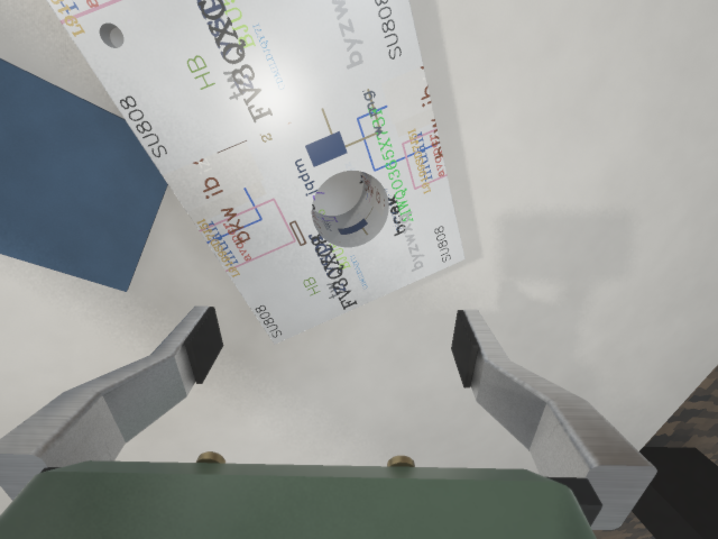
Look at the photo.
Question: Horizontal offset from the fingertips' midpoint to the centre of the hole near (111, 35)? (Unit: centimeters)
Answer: Roughly 12 cm

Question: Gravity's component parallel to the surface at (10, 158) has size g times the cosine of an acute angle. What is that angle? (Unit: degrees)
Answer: Roughly 90°

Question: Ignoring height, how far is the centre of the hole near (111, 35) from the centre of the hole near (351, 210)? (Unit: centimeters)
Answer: Roughly 11 cm

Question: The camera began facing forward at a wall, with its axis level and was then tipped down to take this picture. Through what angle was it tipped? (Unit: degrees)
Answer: Roughly 60°

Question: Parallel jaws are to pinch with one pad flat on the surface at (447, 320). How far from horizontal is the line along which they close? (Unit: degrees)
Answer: Roughly 90°

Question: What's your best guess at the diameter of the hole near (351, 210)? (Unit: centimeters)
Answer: Roughly 4 cm

